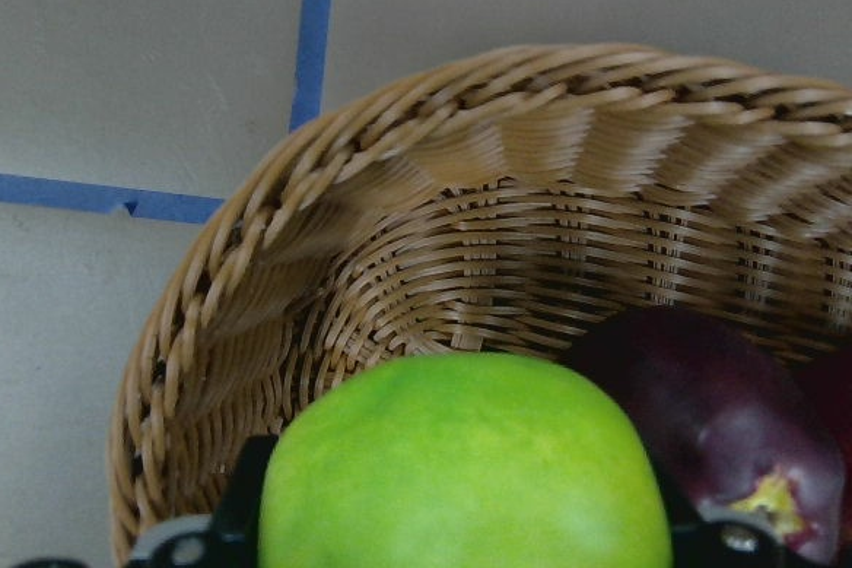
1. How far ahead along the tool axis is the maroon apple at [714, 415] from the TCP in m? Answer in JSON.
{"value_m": 0.013}
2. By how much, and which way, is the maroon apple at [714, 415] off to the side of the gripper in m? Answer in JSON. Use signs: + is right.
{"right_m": 0.071}
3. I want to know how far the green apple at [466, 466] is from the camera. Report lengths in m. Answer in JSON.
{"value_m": 0.125}
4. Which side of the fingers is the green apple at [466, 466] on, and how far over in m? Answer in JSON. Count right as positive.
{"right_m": 0.003}
